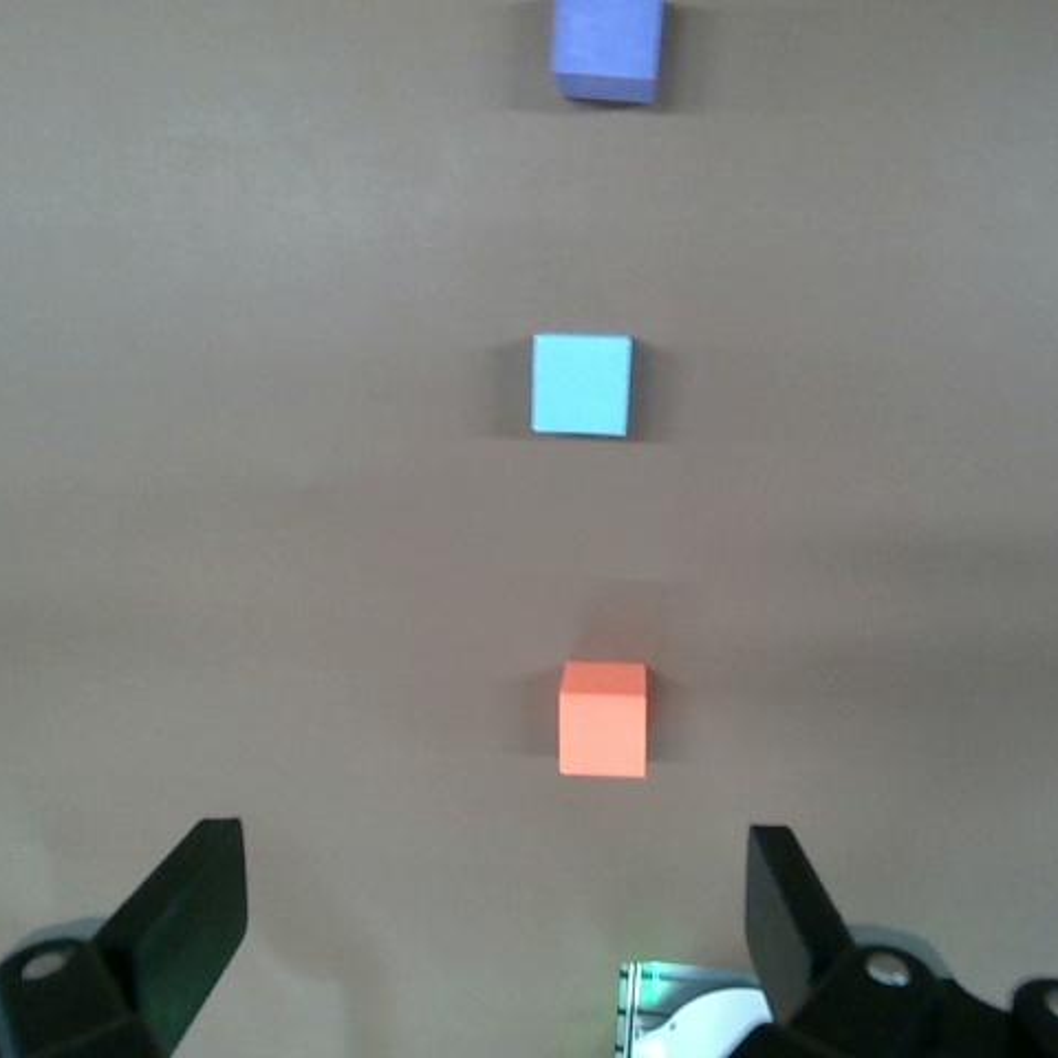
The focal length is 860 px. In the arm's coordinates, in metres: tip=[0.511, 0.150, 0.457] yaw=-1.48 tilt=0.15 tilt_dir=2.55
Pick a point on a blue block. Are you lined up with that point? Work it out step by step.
Blue block: pixel (580, 384)
Where the gripper would land: (599, 468)
Offset right in the image ≈ -0.009 m
Offset up in the image ≈ 0.063 m
Image right, in the arm's axes = (cos(yaw), sin(yaw)) = (cos(-1.48), sin(-1.48)) = (0.091, -0.996)
Image up, in the arm's axes = (-sin(yaw), cos(yaw)) = (0.996, 0.091)
Move = offset right * image right + offset up * image up = -0.009 * (0.091, -0.996) + 0.063 * (0.996, 0.091) = (0.062, 0.015) m
Target = tip + move = (0.511, 0.150) + (0.062, 0.015) = (0.573, 0.165) m
Distance to move = sqrt(0.062^2 + 0.015^2) = 0.064 m
Lined up (within 0.02 m)? 0.064 >= 0.02, so no
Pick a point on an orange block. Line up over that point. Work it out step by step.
Orange block: pixel (600, 719)
Where the gripper would land: (599, 468)
Offset right in the image ≈ 0.003 m
Offset up in the image ≈ -0.171 m
Image right, in the arm's axes = (cos(yaw), sin(yaw)) = (cos(-1.48), sin(-1.48)) = (0.091, -0.996)
Image up, in the arm's axes = (-sin(yaw), cos(yaw)) = (0.996, 0.091)
Move = offset right * image right + offset up * image up = 0.003 * (0.091, -0.996) + (-0.171) * (0.996, 0.091) = (-0.170, -0.019) m
Target = tip + move = (0.511, 0.150) + (-0.170, -0.019) = (0.341, 0.131) m
Distance to move = sqrt((-0.170)^2 + (-0.019)^2) = 0.171 m
Lined up before the move (within 0.02 m)? 0.171 >= 0.02, so no
